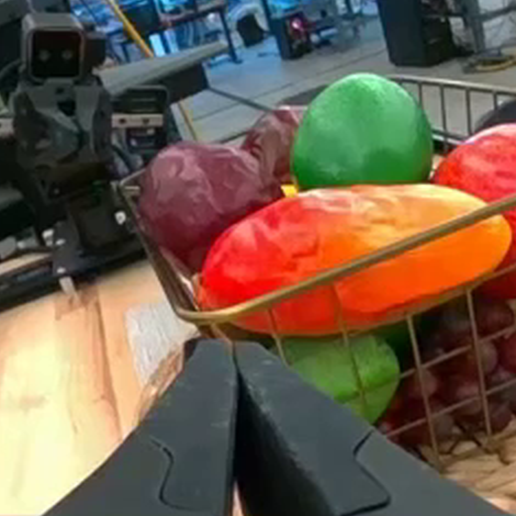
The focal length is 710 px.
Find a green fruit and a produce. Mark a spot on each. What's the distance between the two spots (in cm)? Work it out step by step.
Green fruit: pixel (363, 143), depth: about 33.0 cm
Produce: pixel (323, 227), depth: about 27.1 cm
Gap in the image plane: about 5.1 cm
Depth gap = 33.0 - 27.1 = 5.9 cm
Straight-line distance = sqrt(gap in the image plane^2 + depth gap^2) = sqrt(5.1^2 + 5.9^2) = 7.8 cm
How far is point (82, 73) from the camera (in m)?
0.595
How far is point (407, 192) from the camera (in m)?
0.287
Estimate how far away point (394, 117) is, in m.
0.333
